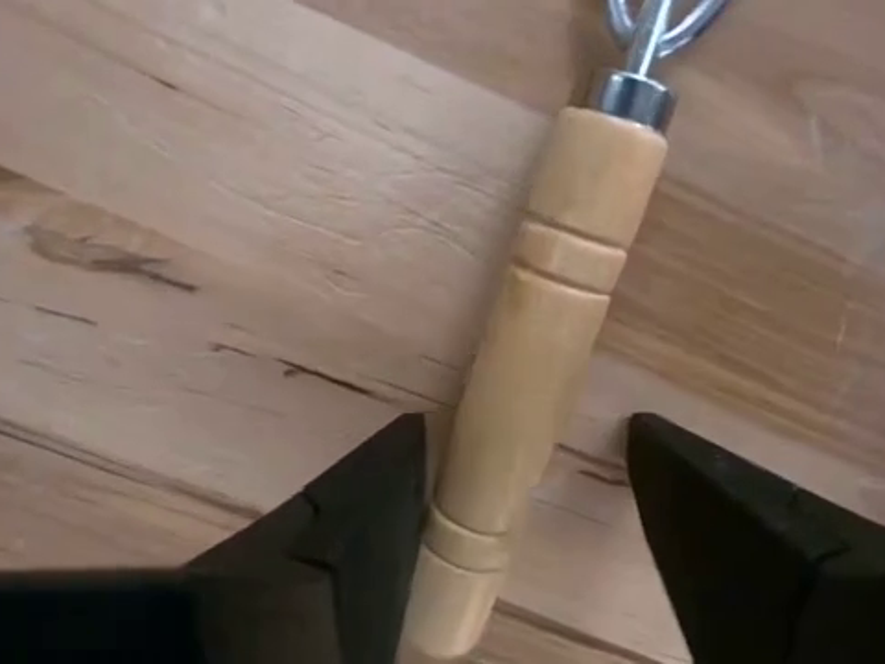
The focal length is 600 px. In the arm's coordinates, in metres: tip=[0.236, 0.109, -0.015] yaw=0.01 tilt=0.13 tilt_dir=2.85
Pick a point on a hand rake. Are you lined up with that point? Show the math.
Hand rake: pixel (554, 332)
Where the gripper would land: (538, 432)
Error right in the image: about 0.002 m
Error up in the image: about 0.023 m
Image right, in the arm's axes = (cos(yaw), sin(yaw)) = (cos(0.01), sin(0.01)) = (1.000, 0.010)
Image up, in the arm's axes = (-sin(yaw), cos(yaw)) = (-0.010, 1.000)
Move = error right * image right + error up * image up = 0.002 * (1.000, 0.010) + 0.023 * (-0.010, 1.000) = (0.002, 0.023) m
Target = tip + move = (0.236, 0.109) + (0.002, 0.023) = (0.238, 0.132) m
Distance to move = sqrt(0.002^2 + 0.023^2) = 0.023 m
Lined up (within 0.02 m)? 0.023 >= 0.02, so no
